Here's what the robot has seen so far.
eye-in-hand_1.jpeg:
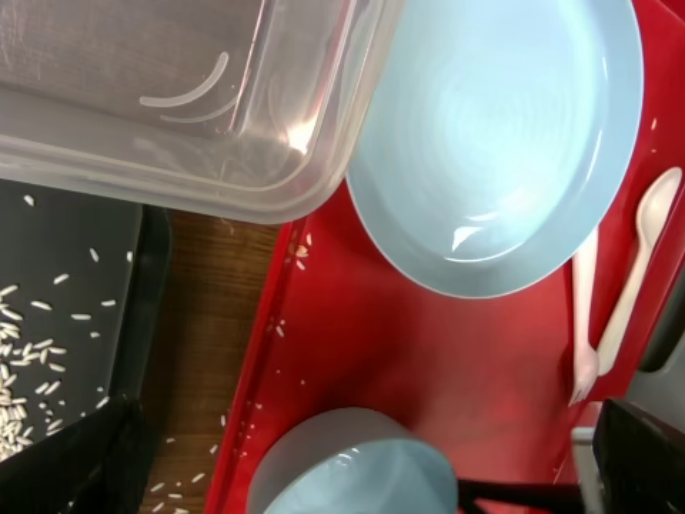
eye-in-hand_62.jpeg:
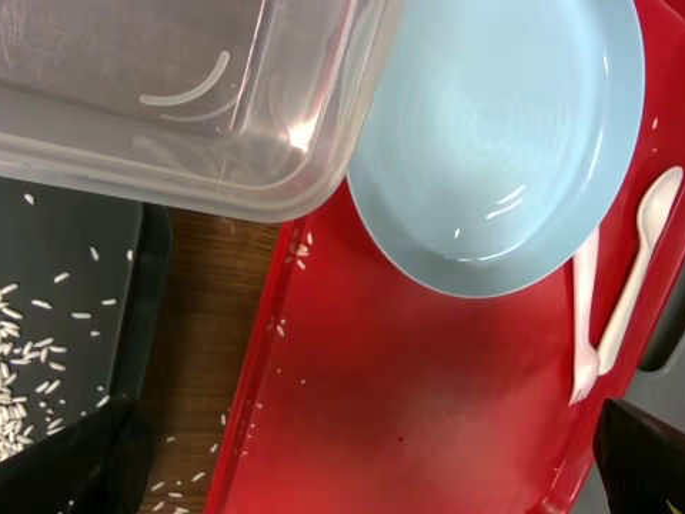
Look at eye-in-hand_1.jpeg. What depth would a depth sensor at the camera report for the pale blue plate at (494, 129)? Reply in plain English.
The pale blue plate at (494, 129) is at a depth of 243 millimetres.
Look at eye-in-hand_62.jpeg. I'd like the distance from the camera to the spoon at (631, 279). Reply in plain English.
Judging by eye, the spoon at (631, 279) is 313 millimetres from the camera.
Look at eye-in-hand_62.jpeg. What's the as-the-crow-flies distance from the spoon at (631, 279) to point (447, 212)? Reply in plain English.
Point (447, 212) lies at a distance from the spoon at (631, 279) of about 168 millimetres.
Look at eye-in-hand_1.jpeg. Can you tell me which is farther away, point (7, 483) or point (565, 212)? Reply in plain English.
Between point (7, 483) and point (565, 212), the one lying at greater depth is point (565, 212).
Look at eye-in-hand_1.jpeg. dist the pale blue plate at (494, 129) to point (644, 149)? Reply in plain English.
The distance separating the pale blue plate at (494, 129) and point (644, 149) is roughly 124 millimetres.
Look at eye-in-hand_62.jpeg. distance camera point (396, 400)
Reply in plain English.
The range from the camera to point (396, 400) is 277 millimetres.
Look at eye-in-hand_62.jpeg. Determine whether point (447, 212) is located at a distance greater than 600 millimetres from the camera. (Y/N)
N
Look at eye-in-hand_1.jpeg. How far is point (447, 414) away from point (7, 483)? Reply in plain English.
From point (447, 414) to point (7, 483) it is 269 millimetres.
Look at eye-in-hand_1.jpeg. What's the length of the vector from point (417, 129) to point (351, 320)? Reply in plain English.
Going straight from point (417, 129) to point (351, 320) covers 105 millimetres.
